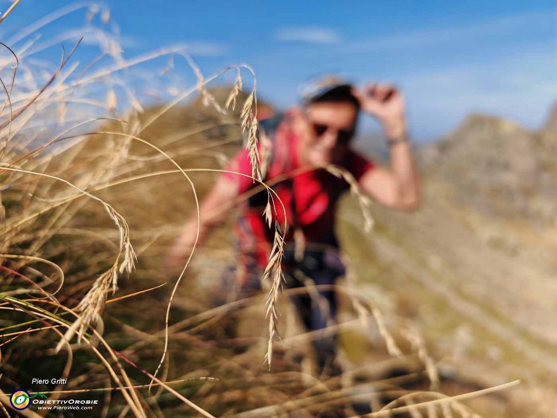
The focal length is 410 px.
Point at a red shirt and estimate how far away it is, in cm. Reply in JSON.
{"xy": [293, 194], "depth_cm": 139.5}
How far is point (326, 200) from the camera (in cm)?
145.4
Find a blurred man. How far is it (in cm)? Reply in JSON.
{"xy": [312, 193], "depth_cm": 142.4}
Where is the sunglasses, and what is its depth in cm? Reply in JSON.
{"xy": [339, 132], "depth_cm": 145.6}
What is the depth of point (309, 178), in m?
1.421
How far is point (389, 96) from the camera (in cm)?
148.7
